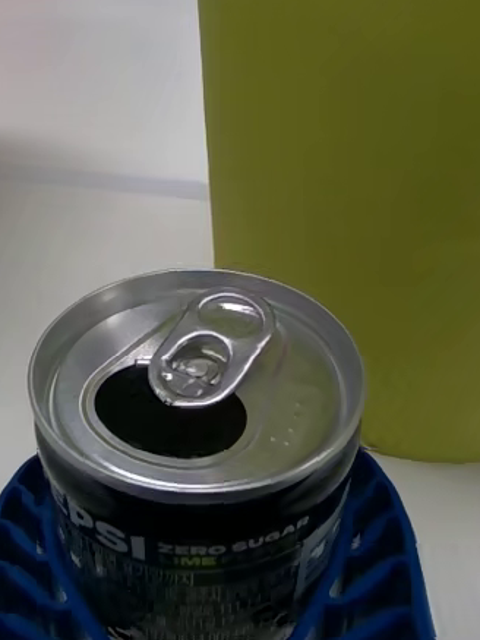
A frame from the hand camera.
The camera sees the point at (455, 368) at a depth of 17.3cm.
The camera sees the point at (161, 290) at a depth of 11.2cm.
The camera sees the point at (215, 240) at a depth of 20.7cm.
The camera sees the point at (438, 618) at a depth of 17.0cm.
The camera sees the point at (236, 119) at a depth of 15.5cm.
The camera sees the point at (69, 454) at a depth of 8.4cm.
